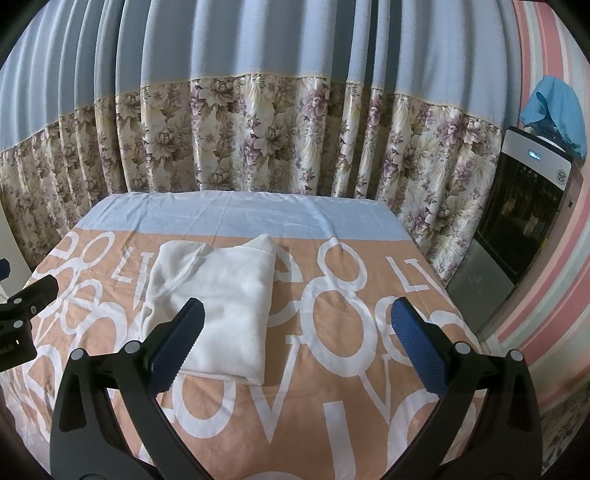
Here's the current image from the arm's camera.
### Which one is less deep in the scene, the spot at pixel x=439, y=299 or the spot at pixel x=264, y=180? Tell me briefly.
That's the spot at pixel x=439, y=299.

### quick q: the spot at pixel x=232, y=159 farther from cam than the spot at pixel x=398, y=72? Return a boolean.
true

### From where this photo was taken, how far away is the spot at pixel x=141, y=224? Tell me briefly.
522 mm, roughly.

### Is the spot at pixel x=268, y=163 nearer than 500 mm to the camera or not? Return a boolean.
false

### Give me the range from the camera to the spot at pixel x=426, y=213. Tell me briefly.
I'd estimate 787 mm.

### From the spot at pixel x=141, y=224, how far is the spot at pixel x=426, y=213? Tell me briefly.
977 mm

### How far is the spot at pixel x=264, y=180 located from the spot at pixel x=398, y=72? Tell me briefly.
About 683 mm, straight-line.

